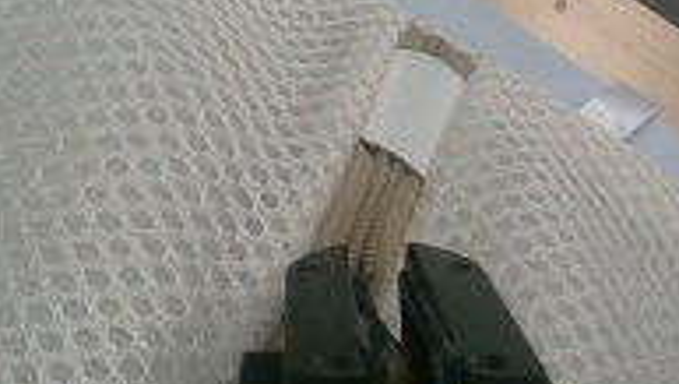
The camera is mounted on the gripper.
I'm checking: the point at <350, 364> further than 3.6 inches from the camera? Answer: No.
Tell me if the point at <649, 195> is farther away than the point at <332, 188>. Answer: Yes.
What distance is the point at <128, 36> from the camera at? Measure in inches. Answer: 5.0 inches.
